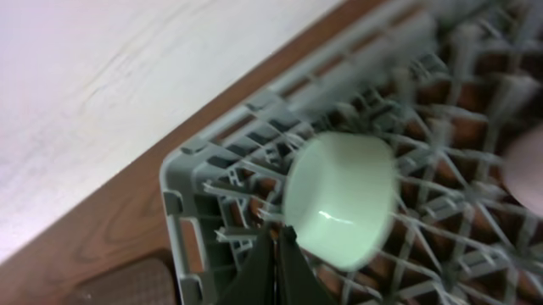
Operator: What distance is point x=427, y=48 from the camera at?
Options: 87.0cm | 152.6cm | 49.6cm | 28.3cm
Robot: 28.3cm
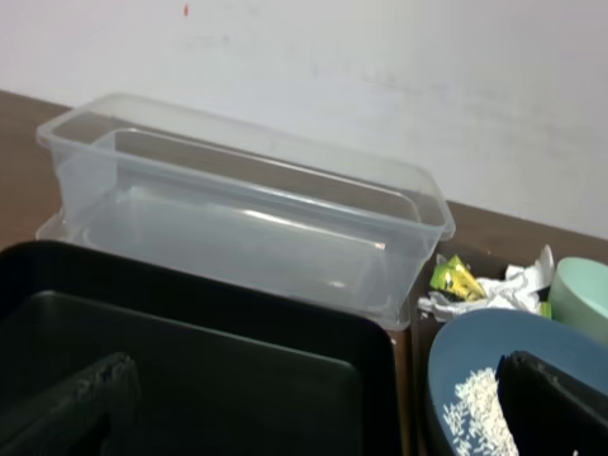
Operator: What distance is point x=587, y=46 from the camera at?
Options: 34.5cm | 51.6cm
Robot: 51.6cm
